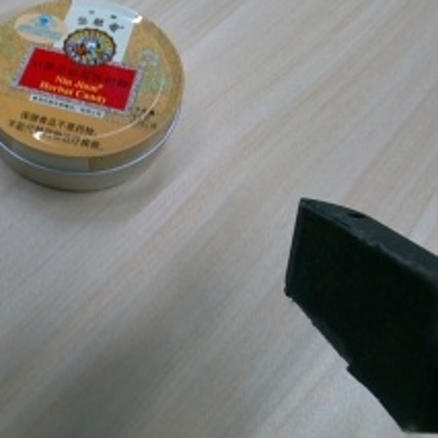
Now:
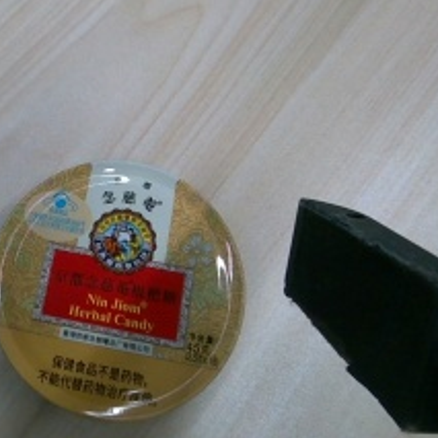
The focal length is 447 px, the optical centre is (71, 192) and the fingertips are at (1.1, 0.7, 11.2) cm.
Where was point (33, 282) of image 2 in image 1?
[15, 65]
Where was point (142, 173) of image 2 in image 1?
[111, 8]
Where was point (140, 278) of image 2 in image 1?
[100, 70]
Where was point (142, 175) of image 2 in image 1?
[111, 10]
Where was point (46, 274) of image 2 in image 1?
[25, 61]
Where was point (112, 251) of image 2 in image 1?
[80, 52]
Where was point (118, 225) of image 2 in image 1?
[87, 37]
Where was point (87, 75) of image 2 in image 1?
out of view
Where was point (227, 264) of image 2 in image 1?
[171, 68]
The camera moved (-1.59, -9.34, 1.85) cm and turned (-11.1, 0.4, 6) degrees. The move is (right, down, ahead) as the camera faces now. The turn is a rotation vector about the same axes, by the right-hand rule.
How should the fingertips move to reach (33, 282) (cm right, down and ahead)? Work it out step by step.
Same point in image 1: (15, 65)
Lens distortion: small
Without the rotation = (15, 65) rotated by (11.1, -0.4, -6) degrees = (-11, -28)
Shift in y = -28 - 282 = -310 px
Pixels from centre = -28 - 192 = -220 px
Depth = (focal length · move down - pixels from centre · move ahead) / shift = (447 · (-9.34) - (-220) · 1.85) / (-310) = (-4174.98 - (-407)) / (-310) = -3767.98 / (-310) = 12.2 cm
Right of the camera = (x - centre x) · depth / focal length = (33 - 71) · 12.2 / 447 = -1.0 cm
Down from the camera = (y - centre y) · depth / focal length = (282 - 192) · 12.2 / 447 = 2.5 cm
Offset = (right, down, depth) - fingertips = (-1.0, 2.5, 12.2) - (1.1, 0.7, 11.2) = (-2.1, 1.8, 1.0) cm
Would the fingertips close on that exact spot? no
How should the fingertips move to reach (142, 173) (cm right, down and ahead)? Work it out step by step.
Same point in image 1: (111, 8)
Lens distortion: small
Without the rotation = (111, 8) rotated by (11.1, -0.4, -6) degrees = (86, -107)
Shift in y = -107 - 173 = -280 px
Pixels from centre = -107 - 192 = -299 px
Depth = (focal length · move down - pixels from centre · move ahead) / shift = (447 · (-9.34) - (-299) · 1.85) / (-280) = (-4174.98 - (-553.15)) / (-280) = -3621.83 / (-280) = 12.9 cm
Right of the camera = (x - centre x) · depth / focal length = (142 - 71) · 12.9 / 447 = 2.0 cm
Down from the camera = (y - centre y) · depth / focal length = (173 - 192) · 12.9 / 447 = -0.5 cm
Offset = (right, down, depth) - fingertips = (2.0, -0.5, 12.9) - (1.1, 0.7, 11.2) = (0.9, -1.2, 1.7) cm
Would the fingertips close on that exact spot? no
